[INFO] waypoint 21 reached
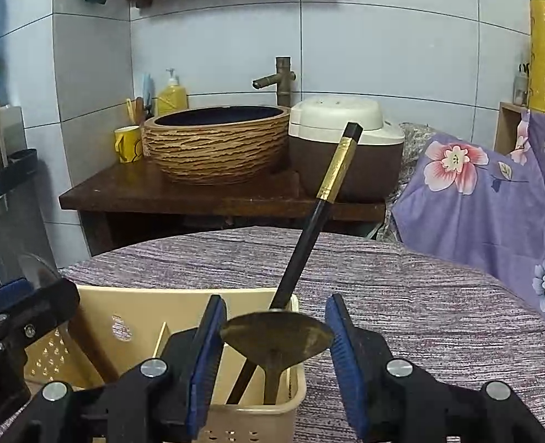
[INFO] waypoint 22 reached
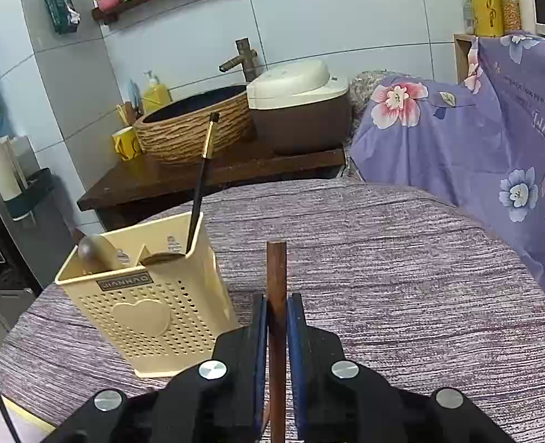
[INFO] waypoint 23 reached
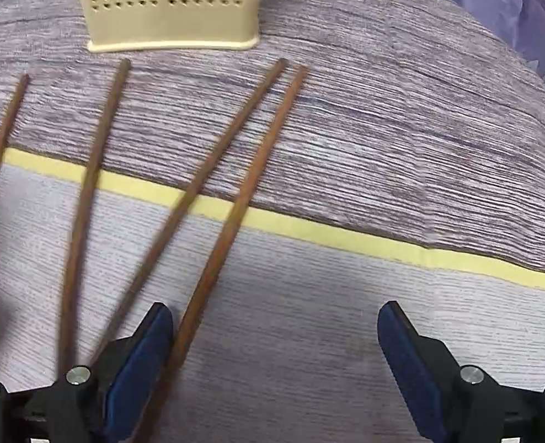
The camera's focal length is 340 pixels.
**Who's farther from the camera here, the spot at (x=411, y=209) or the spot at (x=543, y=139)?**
the spot at (x=543, y=139)

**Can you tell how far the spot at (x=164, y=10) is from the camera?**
19.1 centimeters

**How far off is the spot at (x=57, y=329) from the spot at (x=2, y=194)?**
8.8 centimeters

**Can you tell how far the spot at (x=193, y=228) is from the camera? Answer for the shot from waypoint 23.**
14.3 centimeters

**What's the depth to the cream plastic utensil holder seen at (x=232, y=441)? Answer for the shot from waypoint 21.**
12.1 centimeters

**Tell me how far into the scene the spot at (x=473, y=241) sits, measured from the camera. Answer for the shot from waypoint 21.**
59.5 centimeters

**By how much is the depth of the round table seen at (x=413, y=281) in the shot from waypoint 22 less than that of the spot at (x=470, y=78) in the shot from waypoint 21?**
54.7 centimeters

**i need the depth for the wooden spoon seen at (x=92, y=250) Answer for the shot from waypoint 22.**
30.8 centimeters

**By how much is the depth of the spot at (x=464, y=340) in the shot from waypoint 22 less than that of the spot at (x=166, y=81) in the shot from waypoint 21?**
78.1 centimeters

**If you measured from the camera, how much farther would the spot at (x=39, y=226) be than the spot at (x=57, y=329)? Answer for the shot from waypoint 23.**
2.3 centimeters

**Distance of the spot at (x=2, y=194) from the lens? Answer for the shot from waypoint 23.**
14.0 centimeters

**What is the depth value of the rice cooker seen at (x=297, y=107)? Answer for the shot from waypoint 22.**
69.5 centimeters

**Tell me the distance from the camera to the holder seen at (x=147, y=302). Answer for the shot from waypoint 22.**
27.1 centimeters

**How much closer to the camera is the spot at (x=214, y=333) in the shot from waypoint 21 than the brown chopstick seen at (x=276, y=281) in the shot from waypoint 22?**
2.7 centimeters

